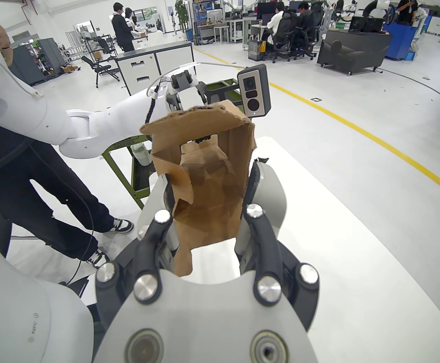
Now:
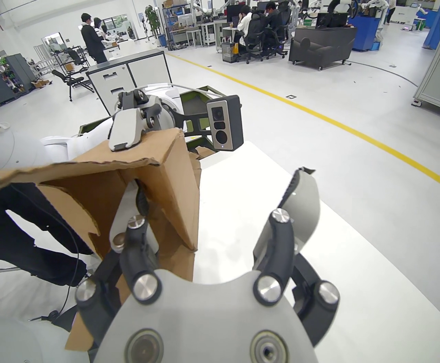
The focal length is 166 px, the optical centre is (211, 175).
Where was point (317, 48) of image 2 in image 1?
[348, 52]
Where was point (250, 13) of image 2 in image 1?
[281, 12]
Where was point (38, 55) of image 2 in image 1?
[69, 41]
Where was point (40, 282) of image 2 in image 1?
[53, 252]
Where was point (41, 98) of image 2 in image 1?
[69, 83]
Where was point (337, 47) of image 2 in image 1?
[369, 53]
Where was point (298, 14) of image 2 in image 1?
[331, 16]
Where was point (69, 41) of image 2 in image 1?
[100, 29]
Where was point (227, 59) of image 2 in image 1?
[252, 57]
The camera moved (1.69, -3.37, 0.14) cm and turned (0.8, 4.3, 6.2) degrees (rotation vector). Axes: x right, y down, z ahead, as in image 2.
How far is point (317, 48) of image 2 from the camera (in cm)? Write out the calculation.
Match in image 1: (348, 52)
Lens distortion: too large to triangulate
Estimated depth ≈ 302.0 cm
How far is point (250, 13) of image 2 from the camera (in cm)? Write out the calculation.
Match in image 1: (281, 12)
Lens distortion: too large to triangulate
Estimated depth ≈ 319.4 cm
